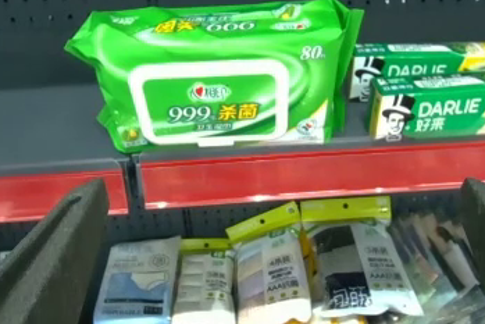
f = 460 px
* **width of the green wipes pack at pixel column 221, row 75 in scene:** 10.5 cm.
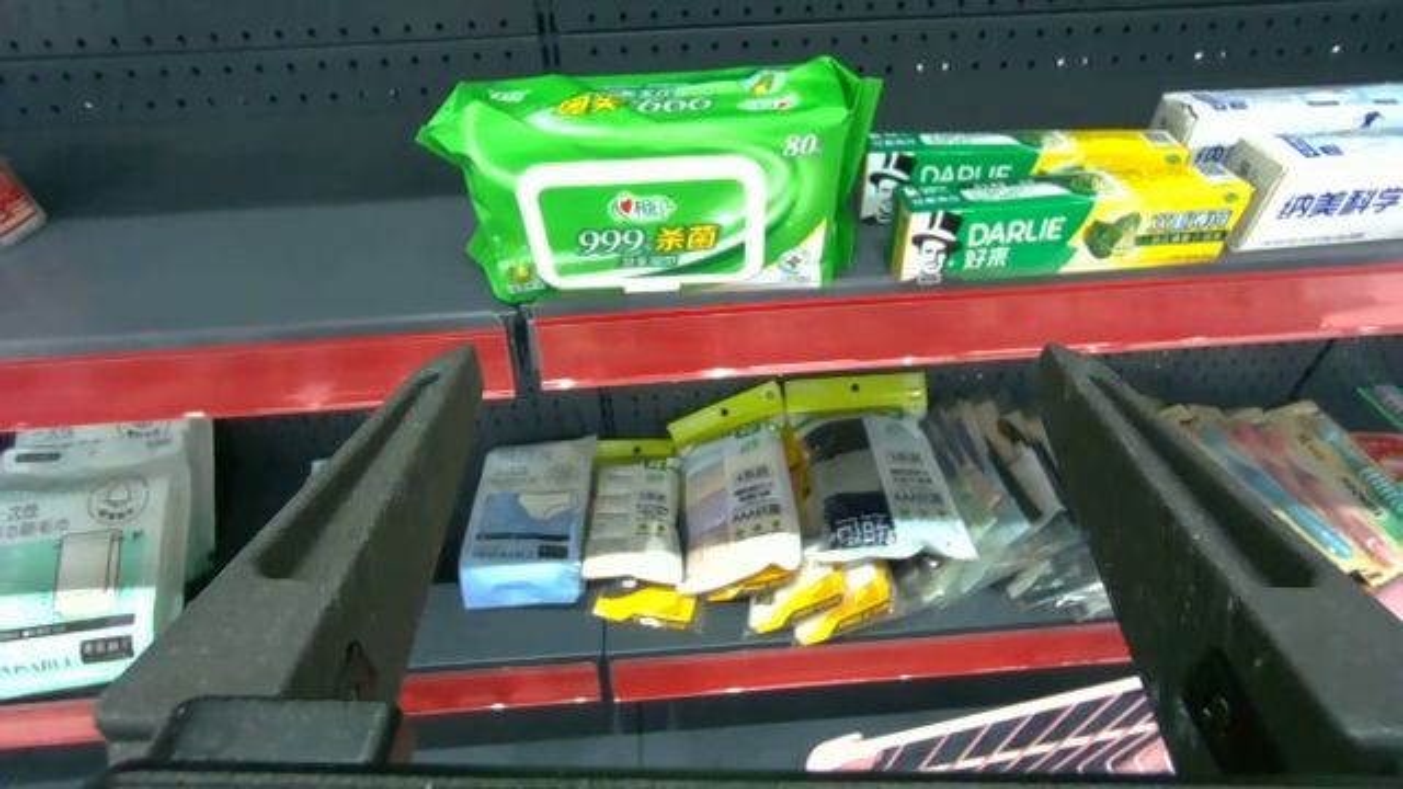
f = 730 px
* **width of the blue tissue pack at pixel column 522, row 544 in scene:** 11.7 cm.
